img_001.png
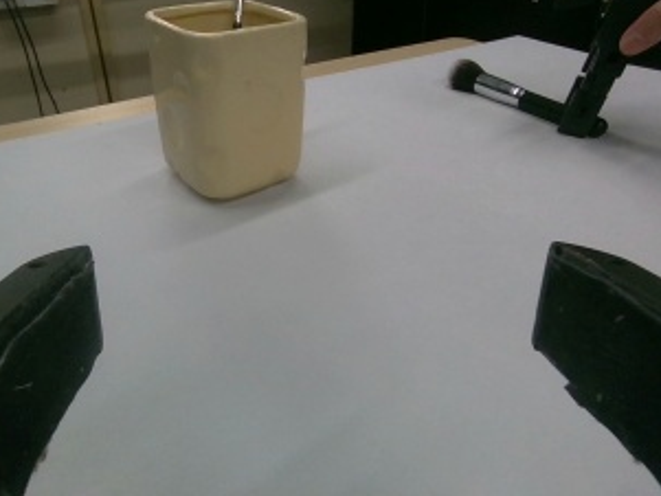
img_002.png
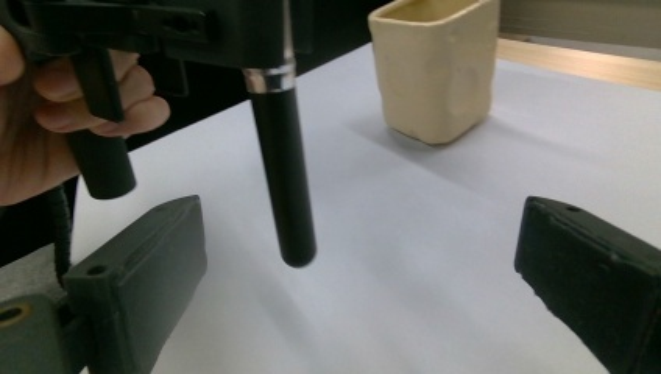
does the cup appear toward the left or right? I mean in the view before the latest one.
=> left
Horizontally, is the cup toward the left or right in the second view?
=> right
